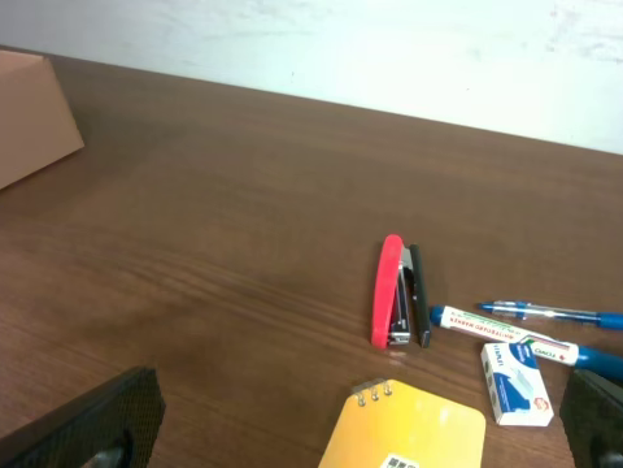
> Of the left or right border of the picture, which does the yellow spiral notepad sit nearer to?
right
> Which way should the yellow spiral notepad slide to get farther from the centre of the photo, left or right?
right
